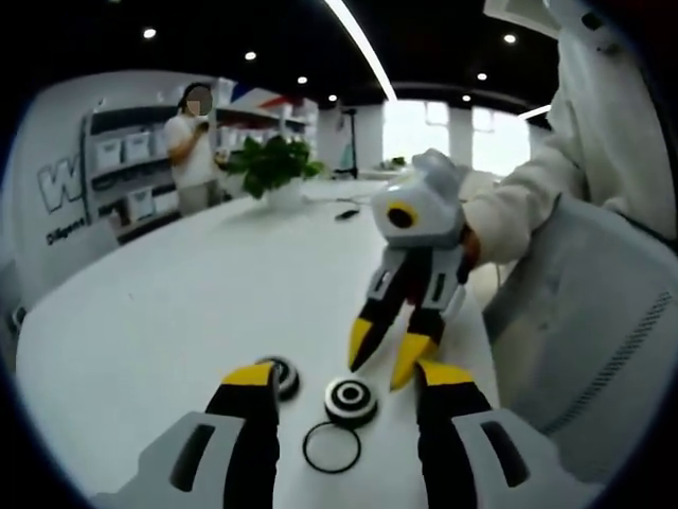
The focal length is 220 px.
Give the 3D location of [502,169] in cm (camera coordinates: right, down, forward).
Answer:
(366.7, -211.5, 395.2)

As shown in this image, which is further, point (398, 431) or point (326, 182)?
point (326, 182)

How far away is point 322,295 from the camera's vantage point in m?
0.32

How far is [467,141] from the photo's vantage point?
13.259 ft

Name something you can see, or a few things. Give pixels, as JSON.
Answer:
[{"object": "thin black rubber ring", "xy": [332, 445]}]

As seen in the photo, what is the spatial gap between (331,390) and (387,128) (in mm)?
5508

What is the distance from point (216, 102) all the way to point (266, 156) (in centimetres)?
221.4

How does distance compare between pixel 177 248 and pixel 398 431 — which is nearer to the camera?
pixel 398 431

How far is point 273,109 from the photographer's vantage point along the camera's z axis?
289.0 cm

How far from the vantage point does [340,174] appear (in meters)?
2.04

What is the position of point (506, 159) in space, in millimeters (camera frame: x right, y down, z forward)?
(3759, -2331, 3815)

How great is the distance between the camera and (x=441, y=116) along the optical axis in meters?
4.03

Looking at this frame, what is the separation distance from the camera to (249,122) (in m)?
2.69

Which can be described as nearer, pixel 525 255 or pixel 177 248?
pixel 525 255

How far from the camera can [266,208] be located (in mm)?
909

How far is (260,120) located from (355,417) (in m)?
3.66

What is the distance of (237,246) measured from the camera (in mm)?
511

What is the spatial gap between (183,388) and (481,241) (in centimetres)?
35.1
